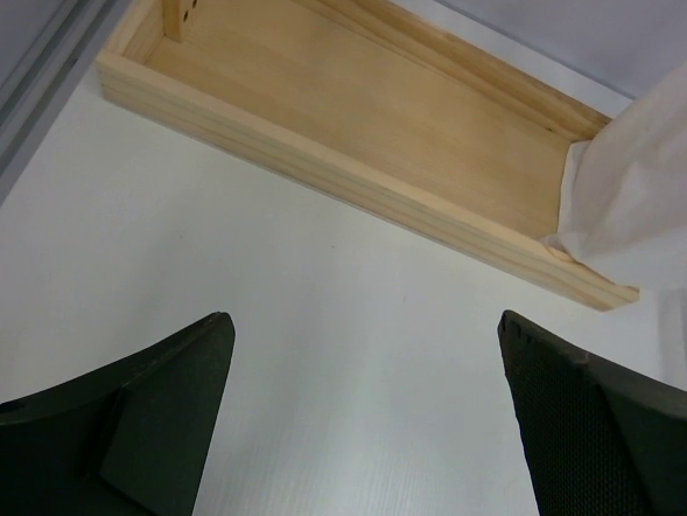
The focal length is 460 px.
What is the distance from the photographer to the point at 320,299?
0.420 meters

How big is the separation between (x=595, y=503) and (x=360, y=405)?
1.069 ft

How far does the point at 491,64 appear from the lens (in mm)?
534

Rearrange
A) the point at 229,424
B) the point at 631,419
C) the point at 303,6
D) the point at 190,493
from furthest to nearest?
the point at 303,6
the point at 229,424
the point at 190,493
the point at 631,419

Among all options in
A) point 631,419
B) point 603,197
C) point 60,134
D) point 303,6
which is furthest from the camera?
point 303,6

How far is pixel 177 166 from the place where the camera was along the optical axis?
16.70 inches

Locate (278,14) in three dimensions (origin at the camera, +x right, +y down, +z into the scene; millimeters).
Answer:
(-73, -274, 516)

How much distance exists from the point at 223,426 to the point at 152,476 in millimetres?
280

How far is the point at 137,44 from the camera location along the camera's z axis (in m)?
0.413

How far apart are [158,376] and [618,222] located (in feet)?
1.553

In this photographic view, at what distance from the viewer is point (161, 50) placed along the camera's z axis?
455 millimetres

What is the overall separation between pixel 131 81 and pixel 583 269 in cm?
46.1

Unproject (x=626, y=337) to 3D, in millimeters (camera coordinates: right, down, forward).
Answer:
(328, 92, 511)

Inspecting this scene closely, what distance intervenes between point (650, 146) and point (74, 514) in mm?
561

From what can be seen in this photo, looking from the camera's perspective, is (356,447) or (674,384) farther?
(674,384)

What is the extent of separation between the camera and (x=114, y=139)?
41.6 centimetres

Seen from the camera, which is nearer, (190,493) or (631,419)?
(631,419)

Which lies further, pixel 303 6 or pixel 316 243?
pixel 303 6

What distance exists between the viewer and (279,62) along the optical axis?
49.4 cm

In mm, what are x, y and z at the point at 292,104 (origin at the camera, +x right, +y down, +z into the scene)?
(-53, -160, 480)

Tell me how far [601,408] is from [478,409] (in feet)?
1.234

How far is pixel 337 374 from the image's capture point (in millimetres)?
400

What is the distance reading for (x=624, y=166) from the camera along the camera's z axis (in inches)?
19.15
